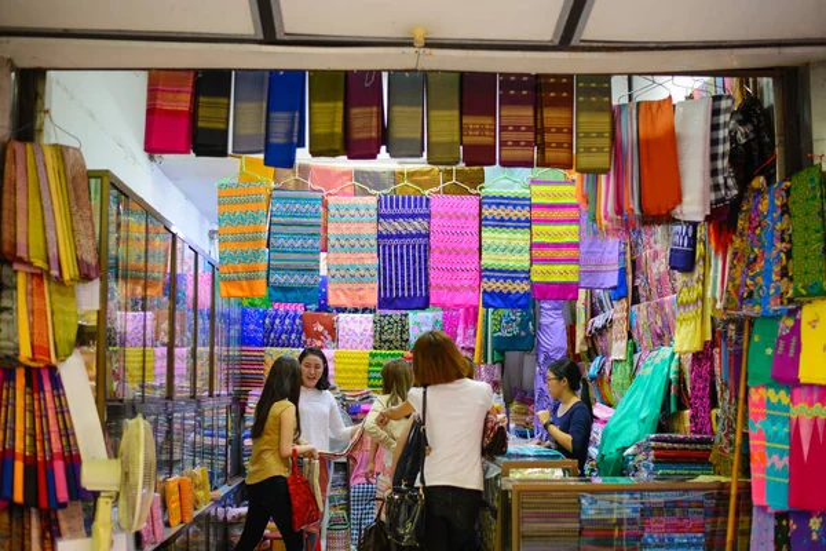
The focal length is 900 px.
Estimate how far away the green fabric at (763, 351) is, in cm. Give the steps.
Edge pixels: (765, 317), (759, 385)
Real span ≈ 37.4 cm
Span in the image = √((765 - 759)² + (385 - 317)²) = 68 px
Depth = focal length · real span / span in the image = 900 · 37.4 / 68 = 495.0 cm
